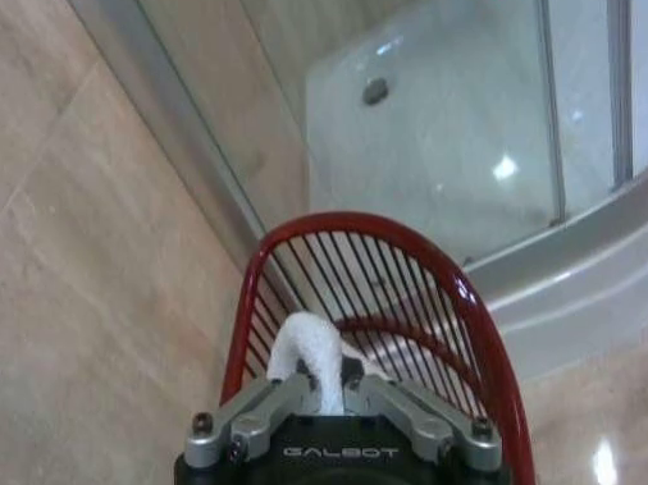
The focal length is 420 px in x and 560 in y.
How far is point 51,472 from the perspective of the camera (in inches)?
8.47

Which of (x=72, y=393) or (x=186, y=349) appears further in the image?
(x=186, y=349)

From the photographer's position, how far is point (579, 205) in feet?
1.52

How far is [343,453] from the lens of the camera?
125 millimetres

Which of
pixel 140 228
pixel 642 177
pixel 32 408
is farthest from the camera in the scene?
pixel 642 177

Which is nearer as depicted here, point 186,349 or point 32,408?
point 32,408

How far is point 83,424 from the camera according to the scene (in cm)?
24.0

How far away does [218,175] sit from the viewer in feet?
1.33

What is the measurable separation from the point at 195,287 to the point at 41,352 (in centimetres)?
16.0

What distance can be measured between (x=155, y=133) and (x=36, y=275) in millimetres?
159

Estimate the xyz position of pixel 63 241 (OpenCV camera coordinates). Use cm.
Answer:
(-16.6, -0.1, 26.0)

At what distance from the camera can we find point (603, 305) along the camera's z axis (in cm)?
49.9

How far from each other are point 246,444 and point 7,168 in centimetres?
21.3

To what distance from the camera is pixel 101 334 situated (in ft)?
0.88

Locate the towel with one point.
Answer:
(315,356)

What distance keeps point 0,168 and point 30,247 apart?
3.8cm

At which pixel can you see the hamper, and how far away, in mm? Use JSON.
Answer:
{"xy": [405, 303], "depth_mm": 368}

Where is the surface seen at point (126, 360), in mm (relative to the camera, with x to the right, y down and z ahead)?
(-136, 60, 283)

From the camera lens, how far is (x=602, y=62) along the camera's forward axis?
0.41m
